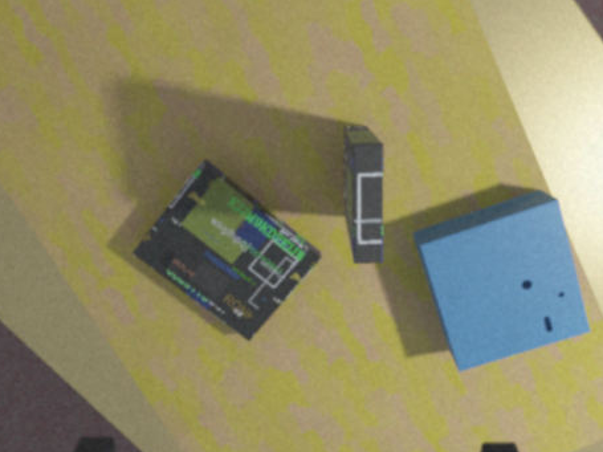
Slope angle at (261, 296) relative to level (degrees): 0
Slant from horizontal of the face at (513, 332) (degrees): 0
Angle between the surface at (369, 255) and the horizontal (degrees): 1
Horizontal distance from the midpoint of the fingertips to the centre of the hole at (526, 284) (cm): 18
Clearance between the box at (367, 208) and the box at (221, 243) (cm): 4
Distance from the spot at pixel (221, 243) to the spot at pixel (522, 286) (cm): 25
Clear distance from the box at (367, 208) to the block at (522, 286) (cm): 4
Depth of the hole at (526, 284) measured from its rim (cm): 1
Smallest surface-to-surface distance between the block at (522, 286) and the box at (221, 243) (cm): 8
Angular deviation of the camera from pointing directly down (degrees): 13
